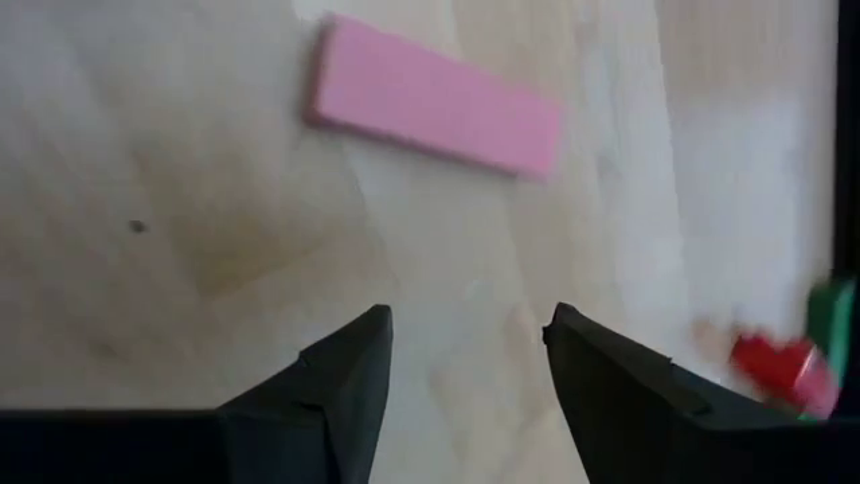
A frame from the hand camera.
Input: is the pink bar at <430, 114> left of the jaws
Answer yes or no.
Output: yes
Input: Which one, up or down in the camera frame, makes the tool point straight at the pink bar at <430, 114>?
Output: up
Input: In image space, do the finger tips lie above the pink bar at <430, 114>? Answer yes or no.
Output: no
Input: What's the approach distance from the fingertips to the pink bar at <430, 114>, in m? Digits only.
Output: 0.034
